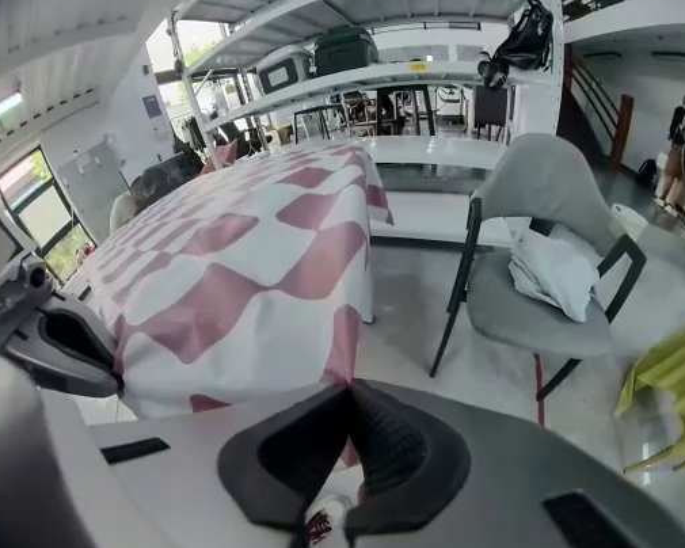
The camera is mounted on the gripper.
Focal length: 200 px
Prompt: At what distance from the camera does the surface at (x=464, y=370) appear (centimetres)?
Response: Approx. 71.1 cm

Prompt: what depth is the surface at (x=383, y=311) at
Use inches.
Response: Approx. 39.8 in

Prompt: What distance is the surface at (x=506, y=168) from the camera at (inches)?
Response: Approx. 18.5 in

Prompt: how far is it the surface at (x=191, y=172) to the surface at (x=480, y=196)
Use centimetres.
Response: Approx. 497.5 cm

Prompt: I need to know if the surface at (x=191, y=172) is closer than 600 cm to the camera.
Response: Yes

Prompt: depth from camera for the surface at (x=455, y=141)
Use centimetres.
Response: Approx. 106.4 cm

